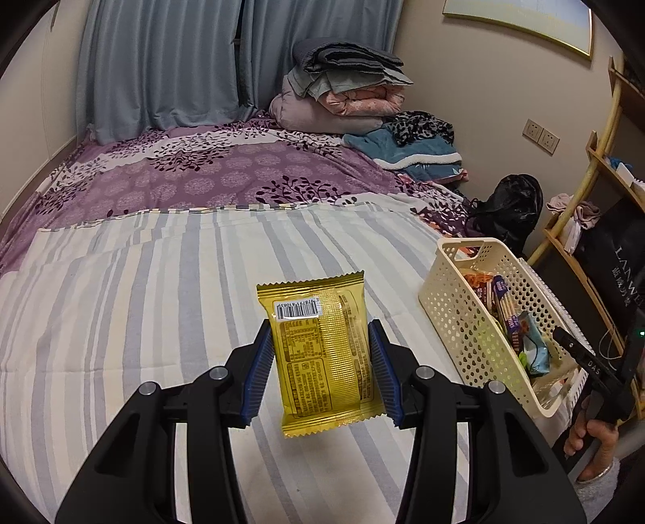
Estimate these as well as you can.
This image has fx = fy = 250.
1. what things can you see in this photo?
a bed with striped and purple floral bedding, a yellow packet, a cream basket of items, folded fabrics, curtains, black bags, a wooden shelf, a wall switch, a picture frame, a hand holding a black device and black gripper jaws.
2. How much distance separates the camera from the yellow snack packet at [319, 355]? Answer in a sentence.
It's roughly 10.7 centimeters from the lens.
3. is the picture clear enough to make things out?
yes, it's evenly lit and mostly sharp, with the main objects easy to make out.
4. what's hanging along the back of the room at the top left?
blue-grey curtains
